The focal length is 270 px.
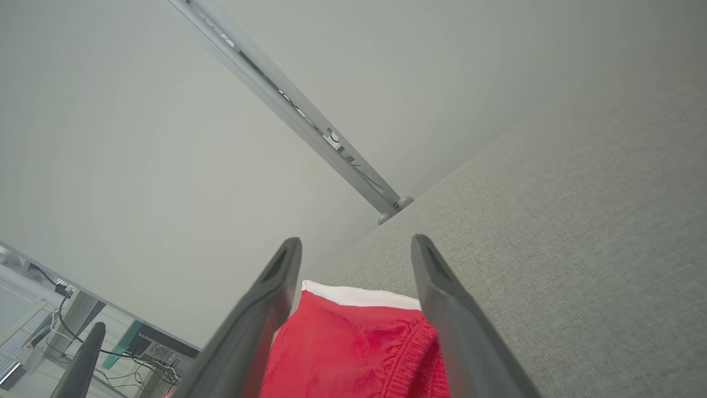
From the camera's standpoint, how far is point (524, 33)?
49.9 centimetres

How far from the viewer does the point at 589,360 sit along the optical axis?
0.473 feet

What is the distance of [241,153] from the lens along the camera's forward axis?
657 millimetres

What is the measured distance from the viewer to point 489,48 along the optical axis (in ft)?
1.697

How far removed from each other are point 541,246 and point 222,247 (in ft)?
2.601

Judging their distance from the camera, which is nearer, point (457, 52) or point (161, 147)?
point (457, 52)

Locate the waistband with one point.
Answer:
(354, 342)

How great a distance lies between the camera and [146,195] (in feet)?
2.338

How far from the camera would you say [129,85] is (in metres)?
0.579

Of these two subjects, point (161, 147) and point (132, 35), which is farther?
point (161, 147)

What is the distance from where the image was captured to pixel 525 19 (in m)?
0.487

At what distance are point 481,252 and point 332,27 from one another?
494 millimetres

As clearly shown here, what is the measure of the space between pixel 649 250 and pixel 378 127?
0.514 meters

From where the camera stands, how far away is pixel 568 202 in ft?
0.716

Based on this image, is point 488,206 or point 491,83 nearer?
point 488,206

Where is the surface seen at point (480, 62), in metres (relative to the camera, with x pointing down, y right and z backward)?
(-0.269, 0.254, -0.532)

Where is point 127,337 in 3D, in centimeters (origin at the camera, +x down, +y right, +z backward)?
(64.0, -103.3, -121.6)

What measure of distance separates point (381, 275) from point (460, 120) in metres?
0.423
